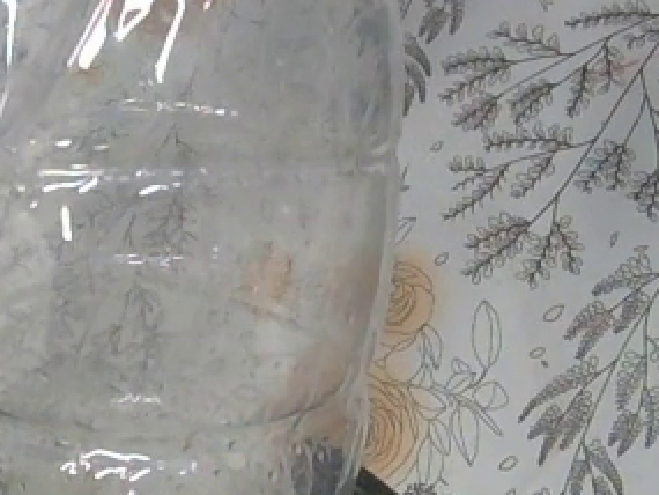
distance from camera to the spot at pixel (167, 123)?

Approx. 0.10 metres.

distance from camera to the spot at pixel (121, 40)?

Approx. 0.10 metres.

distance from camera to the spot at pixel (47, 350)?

Approx. 0.09 metres.

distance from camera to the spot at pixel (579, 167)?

Approx. 0.30 metres.

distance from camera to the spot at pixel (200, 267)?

Approx. 0.09 metres.

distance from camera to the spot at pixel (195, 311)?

Approx. 0.09 metres.

